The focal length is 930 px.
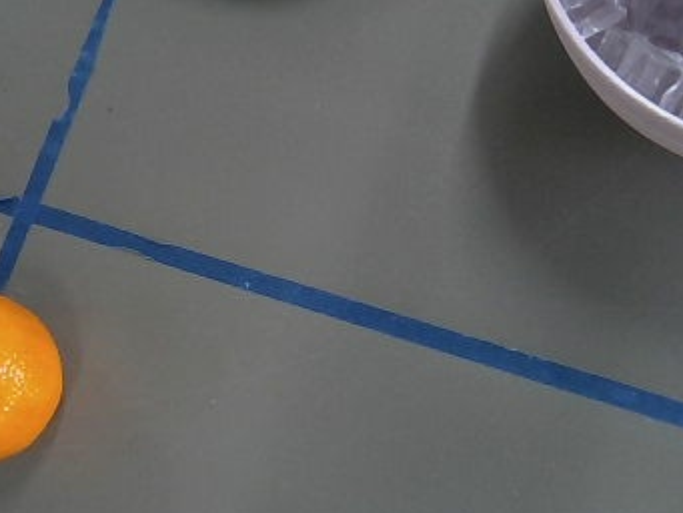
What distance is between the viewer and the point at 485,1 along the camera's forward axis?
0.423m

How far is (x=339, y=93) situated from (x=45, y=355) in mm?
172

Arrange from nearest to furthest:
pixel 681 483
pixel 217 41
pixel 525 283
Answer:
pixel 681 483, pixel 525 283, pixel 217 41

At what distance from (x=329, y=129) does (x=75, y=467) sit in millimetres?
187

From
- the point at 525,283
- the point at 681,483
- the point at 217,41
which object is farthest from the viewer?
the point at 217,41

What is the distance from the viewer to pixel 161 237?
1.392 feet

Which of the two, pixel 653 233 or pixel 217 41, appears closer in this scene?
pixel 653 233

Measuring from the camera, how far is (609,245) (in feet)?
1.278

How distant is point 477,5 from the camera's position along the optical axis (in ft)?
1.389

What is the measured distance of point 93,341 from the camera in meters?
0.419

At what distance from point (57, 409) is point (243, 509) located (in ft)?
0.315

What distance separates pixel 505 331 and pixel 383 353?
53 mm

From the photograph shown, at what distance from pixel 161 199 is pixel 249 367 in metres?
0.089

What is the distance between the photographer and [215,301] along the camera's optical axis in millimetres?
414

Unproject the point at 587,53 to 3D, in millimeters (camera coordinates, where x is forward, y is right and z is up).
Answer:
(315, 84, 69)

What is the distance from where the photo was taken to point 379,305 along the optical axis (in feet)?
1.315

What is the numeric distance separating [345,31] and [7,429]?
227 mm

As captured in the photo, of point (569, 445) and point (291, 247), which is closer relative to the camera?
point (569, 445)

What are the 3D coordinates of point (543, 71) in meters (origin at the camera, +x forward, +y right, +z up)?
(0.411, 0.090, 0.082)

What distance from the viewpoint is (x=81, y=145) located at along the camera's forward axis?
0.441 meters

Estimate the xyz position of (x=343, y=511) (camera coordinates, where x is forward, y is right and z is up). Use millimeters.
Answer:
(384, 1, -107)

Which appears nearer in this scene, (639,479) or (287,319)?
(639,479)

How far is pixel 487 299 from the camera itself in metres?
0.393
